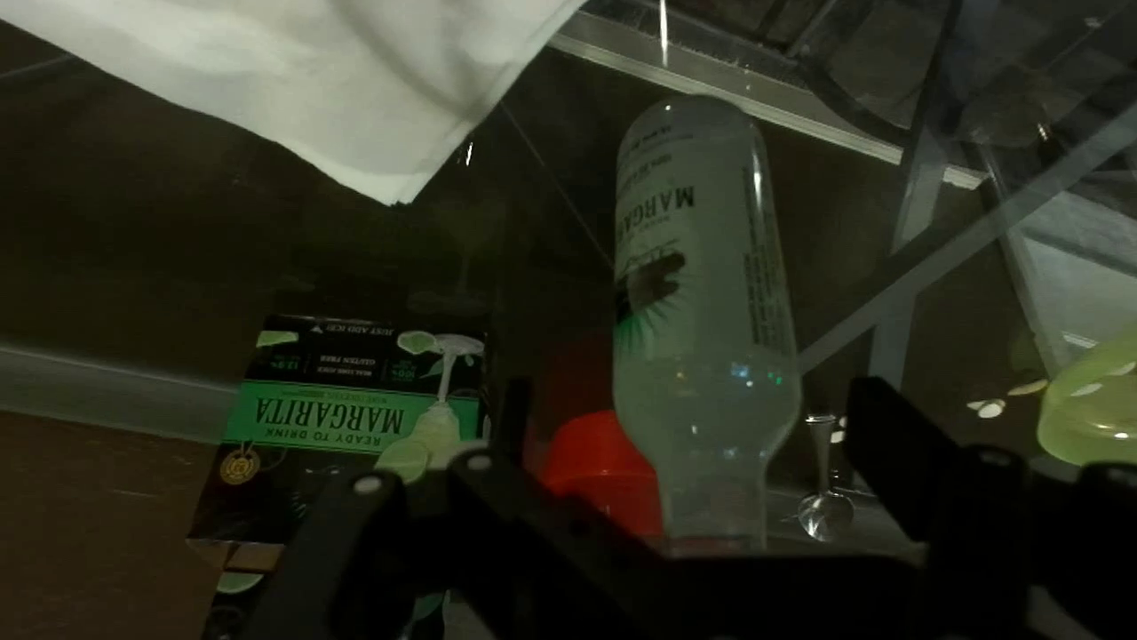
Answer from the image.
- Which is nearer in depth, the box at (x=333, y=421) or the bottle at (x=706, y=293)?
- the bottle
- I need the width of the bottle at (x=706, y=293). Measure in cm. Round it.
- 4 cm
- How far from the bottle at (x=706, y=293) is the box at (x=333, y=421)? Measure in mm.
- 199 mm
